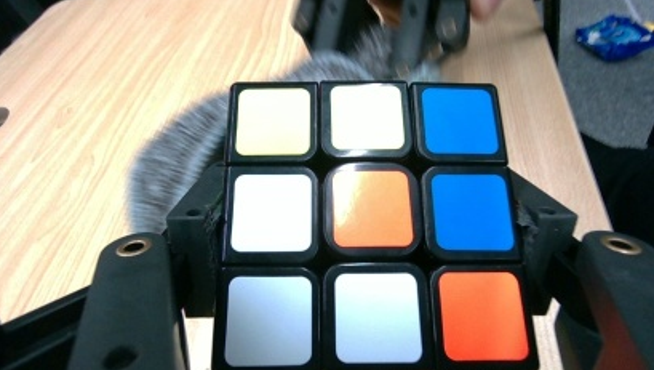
- How far back from the lens is the surface at <368, 300> in metres?
- 0.069 meters
- Is the surface at <208, 202> more remote from the camera than the surface at <187, 168>? Reply YES or NO.
- NO
- What depth does the camera see the surface at <371, 173> at in metres?
- 0.078 meters
- I want the depth gap: how far behind the surface at <352, 122> is the surface at <555, 92> in metres?
- 0.148 meters
- Estimate the camera's range to the surface at <285, 193>. Report lengths in metres.
- 0.078 meters
- I'd like to know the distance between the surface at <285, 193> and the surface at <371, 173>. Report lengths in metres.
- 0.020 meters
